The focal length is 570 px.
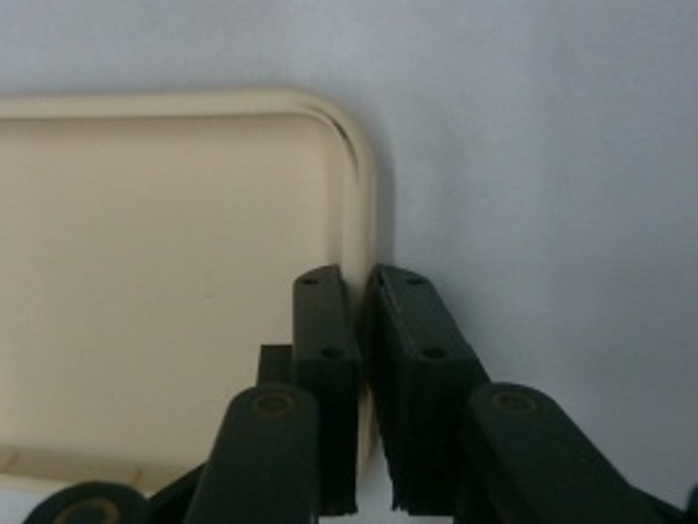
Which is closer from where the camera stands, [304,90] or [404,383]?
[404,383]

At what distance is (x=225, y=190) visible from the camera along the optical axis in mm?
107

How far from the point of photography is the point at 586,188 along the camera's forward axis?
0.099m

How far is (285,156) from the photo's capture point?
0.339 feet

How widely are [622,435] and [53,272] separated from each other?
116 mm

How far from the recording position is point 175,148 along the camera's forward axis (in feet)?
0.348

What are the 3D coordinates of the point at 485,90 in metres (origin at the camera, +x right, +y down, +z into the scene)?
(0.023, -0.029, 0.099)

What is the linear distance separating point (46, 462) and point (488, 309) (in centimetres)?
10.2

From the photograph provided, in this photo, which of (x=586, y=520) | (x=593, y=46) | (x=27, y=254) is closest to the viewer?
(x=586, y=520)

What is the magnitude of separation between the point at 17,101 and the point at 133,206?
3.0 cm

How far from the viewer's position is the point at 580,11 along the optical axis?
0.311ft

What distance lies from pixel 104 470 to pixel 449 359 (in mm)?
91

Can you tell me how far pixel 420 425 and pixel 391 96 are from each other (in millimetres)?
59

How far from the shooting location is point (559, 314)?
0.340 feet

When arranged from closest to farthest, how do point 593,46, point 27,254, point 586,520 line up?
1. point 586,520
2. point 593,46
3. point 27,254

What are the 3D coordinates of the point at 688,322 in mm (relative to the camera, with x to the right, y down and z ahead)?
(58, 10, 101)

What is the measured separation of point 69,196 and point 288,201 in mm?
46

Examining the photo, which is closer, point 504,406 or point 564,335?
point 504,406

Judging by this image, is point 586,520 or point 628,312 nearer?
point 586,520

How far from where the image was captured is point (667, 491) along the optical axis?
10.7cm

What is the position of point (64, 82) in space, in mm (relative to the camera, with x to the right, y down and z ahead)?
(-57, -36, 110)

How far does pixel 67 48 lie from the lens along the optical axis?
0.109 meters

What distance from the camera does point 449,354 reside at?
2.70 inches
